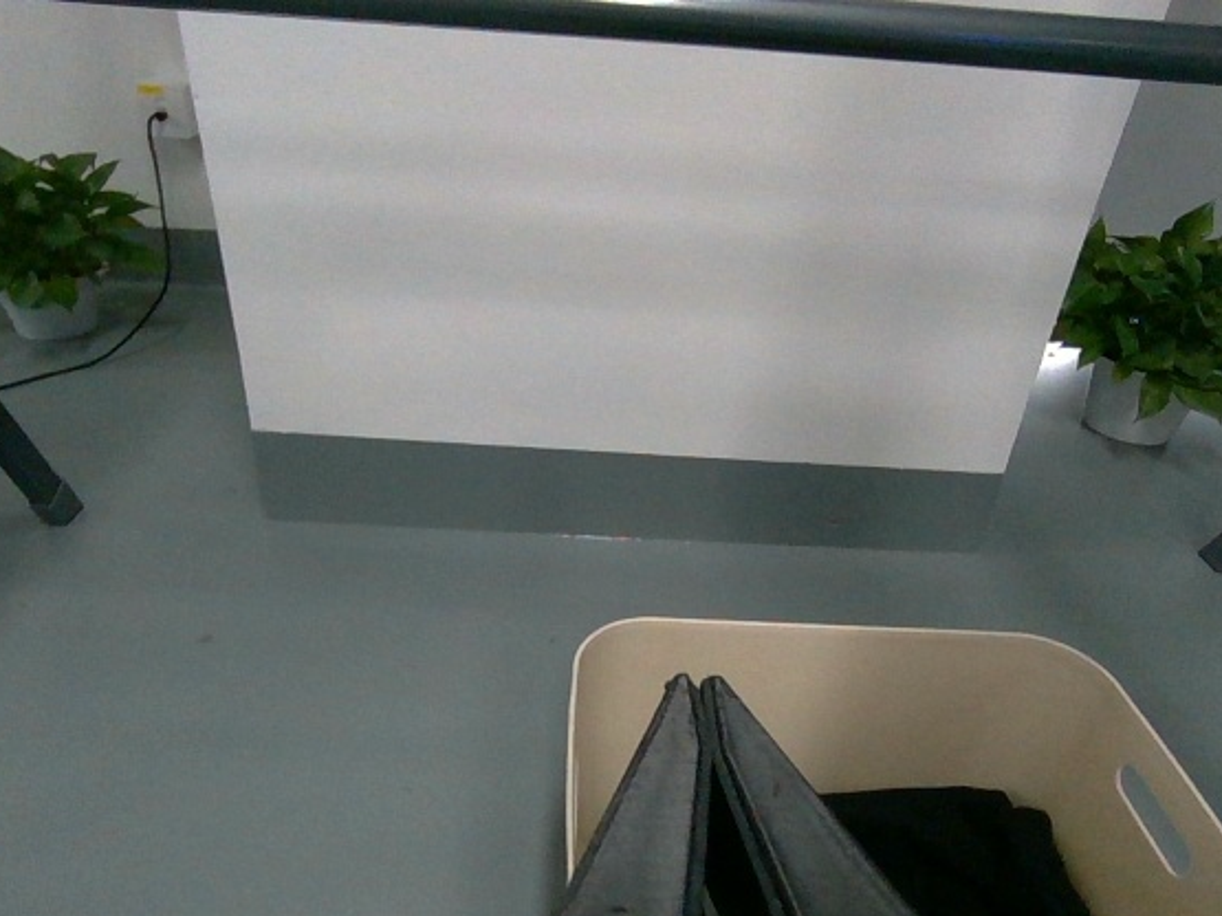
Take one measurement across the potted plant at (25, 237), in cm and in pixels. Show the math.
True size ≈ 26.5 cm
Opposite edges: (16, 326), (34, 160)
Size in the image = sqrt((34 - 16)^2 + (326 - 160)^2) = 167 px
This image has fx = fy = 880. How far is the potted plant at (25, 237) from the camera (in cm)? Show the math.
Distance from the camera = focal length * true size / size in the image = 880 * 26.5 / 167 = 139.6 cm
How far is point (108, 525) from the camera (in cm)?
106.1
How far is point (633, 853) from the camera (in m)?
0.07
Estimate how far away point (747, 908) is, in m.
0.07
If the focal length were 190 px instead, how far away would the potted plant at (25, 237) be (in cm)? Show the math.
Distance from the camera = focal length * true size / size in the image = 190 * 26.5 / 167 = 30.1 cm
